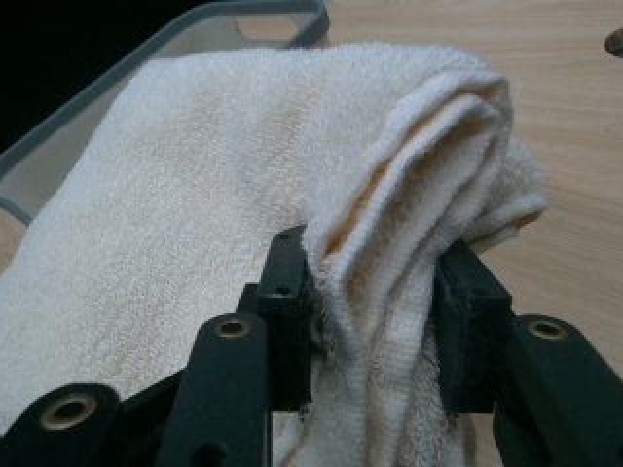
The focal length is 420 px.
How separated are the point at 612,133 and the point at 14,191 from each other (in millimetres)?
444

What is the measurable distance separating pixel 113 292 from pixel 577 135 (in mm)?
284

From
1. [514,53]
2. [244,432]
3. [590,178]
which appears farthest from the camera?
[514,53]

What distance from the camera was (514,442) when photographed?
0.220 feet

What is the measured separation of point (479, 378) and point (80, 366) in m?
0.09

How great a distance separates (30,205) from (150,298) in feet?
1.05

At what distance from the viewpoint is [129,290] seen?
10.5 cm

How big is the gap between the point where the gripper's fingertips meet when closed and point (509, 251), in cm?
15.5

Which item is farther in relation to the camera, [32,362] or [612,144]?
[612,144]

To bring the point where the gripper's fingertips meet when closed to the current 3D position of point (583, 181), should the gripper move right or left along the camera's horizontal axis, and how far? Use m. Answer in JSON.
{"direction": "right", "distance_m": 0.148}

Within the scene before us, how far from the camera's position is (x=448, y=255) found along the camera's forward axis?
85 millimetres

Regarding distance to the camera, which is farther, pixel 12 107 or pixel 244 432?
pixel 12 107

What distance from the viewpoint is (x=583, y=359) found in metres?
0.06

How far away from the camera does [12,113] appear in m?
0.76

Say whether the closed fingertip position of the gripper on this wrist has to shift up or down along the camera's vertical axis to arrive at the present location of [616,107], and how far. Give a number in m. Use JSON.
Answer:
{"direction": "up", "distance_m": 0.091}

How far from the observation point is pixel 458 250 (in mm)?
87

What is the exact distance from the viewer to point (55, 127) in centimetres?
36.9

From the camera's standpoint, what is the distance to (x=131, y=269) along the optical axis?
10.7cm

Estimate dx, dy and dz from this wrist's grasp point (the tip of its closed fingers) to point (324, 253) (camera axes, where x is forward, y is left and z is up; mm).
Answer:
(-31, 10, 5)

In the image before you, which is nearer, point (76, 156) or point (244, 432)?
point (244, 432)

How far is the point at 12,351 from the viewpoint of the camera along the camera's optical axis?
4.36 inches

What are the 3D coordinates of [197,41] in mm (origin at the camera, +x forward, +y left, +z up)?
(437, 117, 197)

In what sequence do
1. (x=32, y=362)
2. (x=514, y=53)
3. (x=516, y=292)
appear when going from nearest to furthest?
(x=32, y=362)
(x=516, y=292)
(x=514, y=53)

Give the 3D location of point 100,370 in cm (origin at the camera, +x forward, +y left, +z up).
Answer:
(9.9, 4.9, -3.2)

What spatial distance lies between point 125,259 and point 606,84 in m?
0.33

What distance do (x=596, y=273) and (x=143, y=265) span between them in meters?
0.21

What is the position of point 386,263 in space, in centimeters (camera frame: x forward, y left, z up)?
(8.0, -1.4, -0.6)
